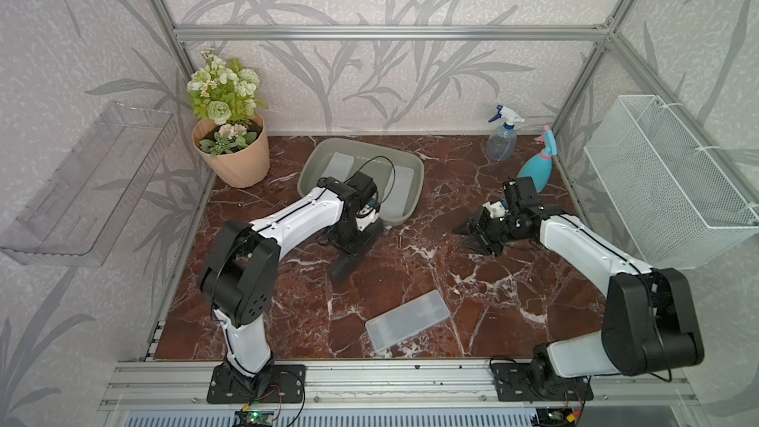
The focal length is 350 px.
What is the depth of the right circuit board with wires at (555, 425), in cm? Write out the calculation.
Actual span ≈ 8.6 cm
Edges: (533, 425), (577, 425)
Apparent span = 577 - 533 = 44 px
Distance = focal length · actual span / apparent span = 350 · 8.6 / 44 = 68.4 cm
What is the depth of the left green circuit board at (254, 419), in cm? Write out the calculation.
Actual span ≈ 8.1 cm
Edges: (234, 419), (273, 419)
Apparent span = 273 - 234 = 39 px
Distance = focal length · actual span / apparent span = 350 · 8.1 / 39 = 72.7 cm
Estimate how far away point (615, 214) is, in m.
0.797
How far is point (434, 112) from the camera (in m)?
1.216
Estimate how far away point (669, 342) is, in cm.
43.8
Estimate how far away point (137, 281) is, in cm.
85.2
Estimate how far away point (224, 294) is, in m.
0.485
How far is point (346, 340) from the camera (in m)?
0.815
